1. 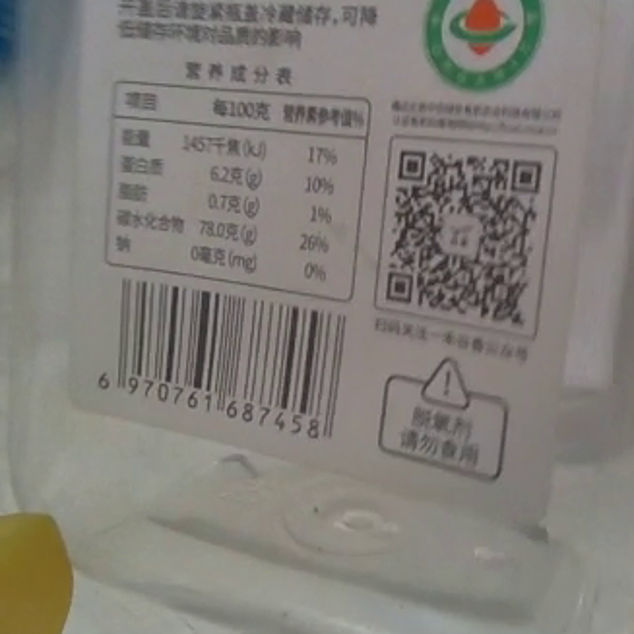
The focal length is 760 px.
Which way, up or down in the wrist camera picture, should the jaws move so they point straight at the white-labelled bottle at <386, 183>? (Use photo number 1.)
up
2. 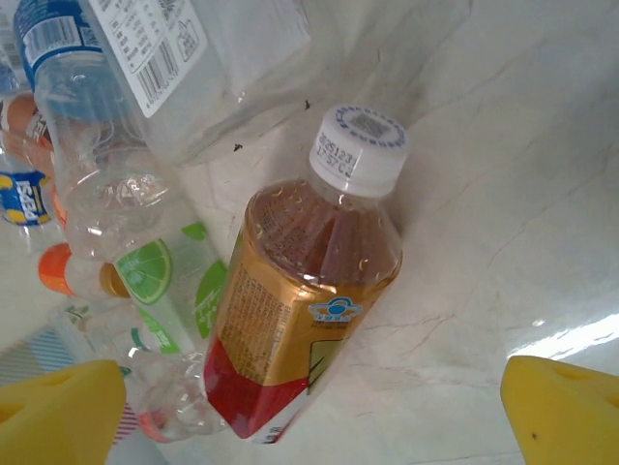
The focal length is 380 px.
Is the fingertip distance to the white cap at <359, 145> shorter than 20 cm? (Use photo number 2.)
yes
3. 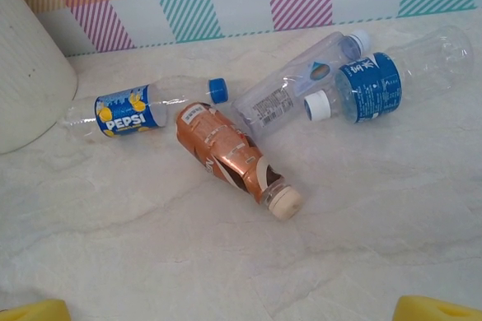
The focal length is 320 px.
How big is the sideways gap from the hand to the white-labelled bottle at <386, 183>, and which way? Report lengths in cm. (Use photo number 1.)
1.0 cm left
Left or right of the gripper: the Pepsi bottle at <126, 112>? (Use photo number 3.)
left
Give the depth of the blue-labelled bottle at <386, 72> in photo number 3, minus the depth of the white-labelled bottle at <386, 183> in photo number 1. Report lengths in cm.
18.0 cm
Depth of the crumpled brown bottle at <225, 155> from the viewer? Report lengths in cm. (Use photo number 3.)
33.2 cm
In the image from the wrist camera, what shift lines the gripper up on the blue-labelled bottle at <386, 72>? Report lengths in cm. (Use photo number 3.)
15.5 cm right / 3.9 cm up
